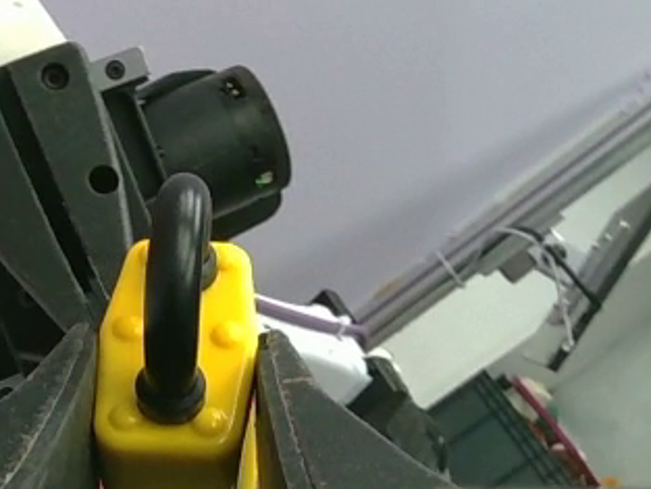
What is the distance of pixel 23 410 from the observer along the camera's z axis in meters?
0.098

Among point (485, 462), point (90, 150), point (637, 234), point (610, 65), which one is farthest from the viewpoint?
point (485, 462)

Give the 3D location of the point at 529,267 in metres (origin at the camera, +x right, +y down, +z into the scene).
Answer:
(0.205, 0.024, 0.865)

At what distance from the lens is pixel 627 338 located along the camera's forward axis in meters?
3.026

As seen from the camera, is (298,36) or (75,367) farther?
(298,36)

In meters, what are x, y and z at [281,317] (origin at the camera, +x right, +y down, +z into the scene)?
(-0.027, 0.043, 0.476)

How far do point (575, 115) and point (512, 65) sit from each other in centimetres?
9.4

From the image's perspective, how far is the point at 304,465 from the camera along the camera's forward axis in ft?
0.279

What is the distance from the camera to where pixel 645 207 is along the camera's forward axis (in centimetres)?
77.2

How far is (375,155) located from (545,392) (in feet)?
7.969

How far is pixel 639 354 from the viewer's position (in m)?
2.973

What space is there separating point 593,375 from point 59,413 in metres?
3.081

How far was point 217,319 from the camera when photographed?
133mm

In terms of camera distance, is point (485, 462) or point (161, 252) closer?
point (161, 252)

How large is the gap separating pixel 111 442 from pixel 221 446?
0.054 ft

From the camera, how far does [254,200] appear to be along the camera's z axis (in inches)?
13.12

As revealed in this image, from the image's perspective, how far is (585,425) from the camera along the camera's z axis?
290.9 cm

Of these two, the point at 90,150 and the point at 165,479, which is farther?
the point at 90,150

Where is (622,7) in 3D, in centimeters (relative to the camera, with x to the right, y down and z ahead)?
(27.3, -22.1, 79.6)

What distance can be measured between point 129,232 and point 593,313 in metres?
0.576

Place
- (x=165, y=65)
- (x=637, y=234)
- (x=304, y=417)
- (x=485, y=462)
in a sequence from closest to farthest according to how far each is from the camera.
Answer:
1. (x=304, y=417)
2. (x=165, y=65)
3. (x=637, y=234)
4. (x=485, y=462)

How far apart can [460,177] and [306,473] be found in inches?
30.36

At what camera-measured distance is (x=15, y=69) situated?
0.207 metres
